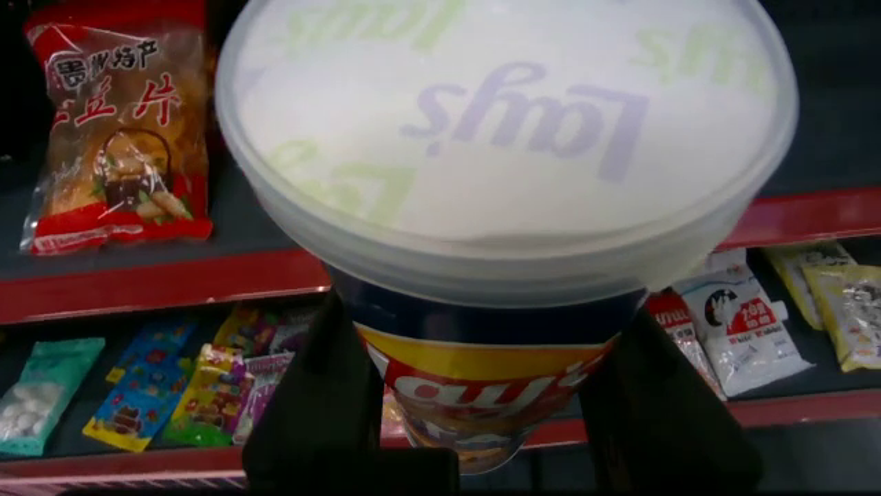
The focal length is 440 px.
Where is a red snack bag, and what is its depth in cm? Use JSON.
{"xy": [124, 124], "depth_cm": 39.5}
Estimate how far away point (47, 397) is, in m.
0.74
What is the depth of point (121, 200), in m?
0.39
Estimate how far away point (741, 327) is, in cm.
68.7
